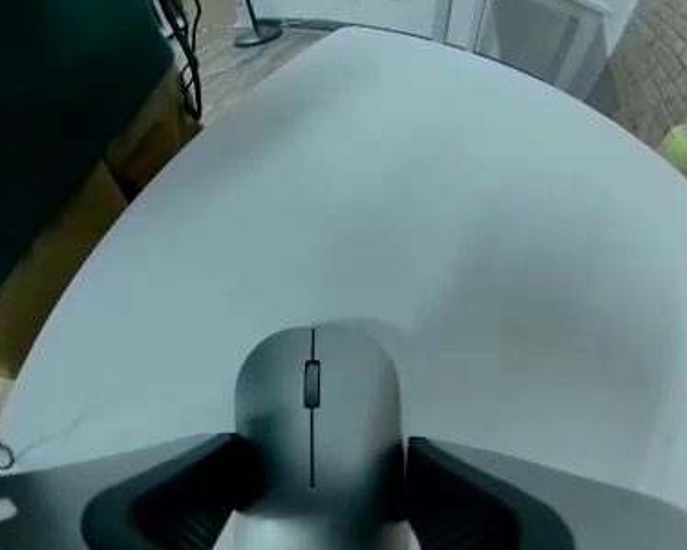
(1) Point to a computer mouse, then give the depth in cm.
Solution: (313, 450), 7.7 centimeters
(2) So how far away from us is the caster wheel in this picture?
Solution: Can't see any caster wheel
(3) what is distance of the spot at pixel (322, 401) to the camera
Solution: Around 8.5 centimeters
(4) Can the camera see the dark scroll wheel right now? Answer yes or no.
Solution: Yes
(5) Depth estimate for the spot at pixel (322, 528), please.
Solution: Around 6.5 centimeters
